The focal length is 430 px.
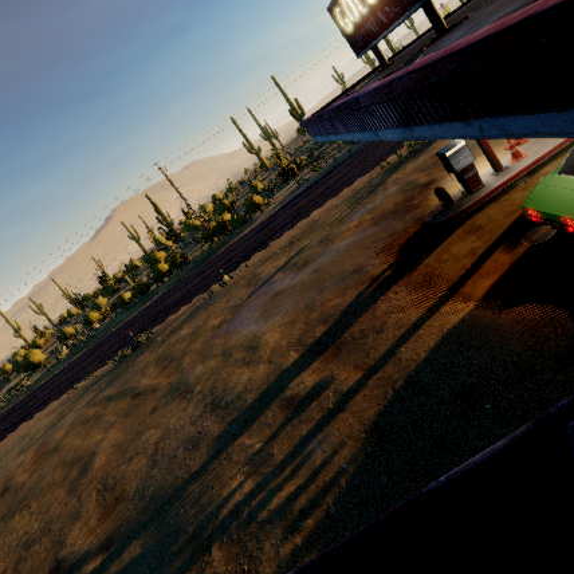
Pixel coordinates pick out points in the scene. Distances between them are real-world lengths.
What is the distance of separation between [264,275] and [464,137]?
1621 cm

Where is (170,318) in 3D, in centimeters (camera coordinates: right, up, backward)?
(-663, -166, -2468)

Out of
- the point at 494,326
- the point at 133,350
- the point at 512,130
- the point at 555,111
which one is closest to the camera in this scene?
the point at 555,111

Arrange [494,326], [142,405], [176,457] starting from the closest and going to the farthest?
[494,326] < [176,457] < [142,405]

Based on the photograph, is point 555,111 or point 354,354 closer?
point 555,111

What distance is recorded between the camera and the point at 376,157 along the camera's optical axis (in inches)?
961

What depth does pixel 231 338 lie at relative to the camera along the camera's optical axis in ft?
53.2

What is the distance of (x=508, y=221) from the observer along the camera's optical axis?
34.5 feet

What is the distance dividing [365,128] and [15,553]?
15.3 meters

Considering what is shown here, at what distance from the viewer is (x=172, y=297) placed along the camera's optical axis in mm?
29767

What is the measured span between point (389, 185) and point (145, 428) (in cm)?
1355

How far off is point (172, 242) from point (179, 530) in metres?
50.4

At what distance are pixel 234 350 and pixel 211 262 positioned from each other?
56.4 ft

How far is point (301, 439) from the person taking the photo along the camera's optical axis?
901 centimetres

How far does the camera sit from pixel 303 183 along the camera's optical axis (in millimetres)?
33899

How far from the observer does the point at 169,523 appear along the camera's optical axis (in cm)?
962

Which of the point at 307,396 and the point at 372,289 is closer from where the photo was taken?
the point at 307,396

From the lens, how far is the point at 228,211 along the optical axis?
49340 millimetres

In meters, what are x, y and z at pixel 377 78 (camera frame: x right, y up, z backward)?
(1.93, 4.47, -8.71)

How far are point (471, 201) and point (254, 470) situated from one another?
29.7 ft

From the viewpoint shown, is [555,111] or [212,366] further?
[212,366]

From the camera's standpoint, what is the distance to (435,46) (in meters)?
6.03

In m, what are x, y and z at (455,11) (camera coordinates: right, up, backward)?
(5.47, 8.98, -13.03)
